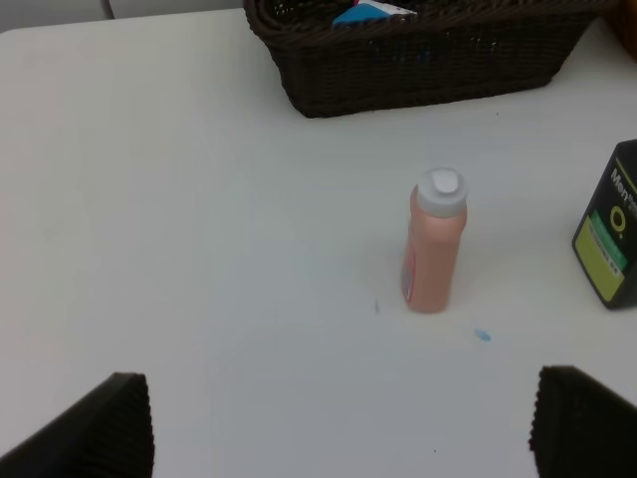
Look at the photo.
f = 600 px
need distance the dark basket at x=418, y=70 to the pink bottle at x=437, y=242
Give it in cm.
Best guess: 20.9 cm.
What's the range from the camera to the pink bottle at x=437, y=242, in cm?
About 35.7 cm from the camera.
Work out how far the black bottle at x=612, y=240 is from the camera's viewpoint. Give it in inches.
15.4 in.
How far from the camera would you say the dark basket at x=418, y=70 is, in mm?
Roughly 507 mm.
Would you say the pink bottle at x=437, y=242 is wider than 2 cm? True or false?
True
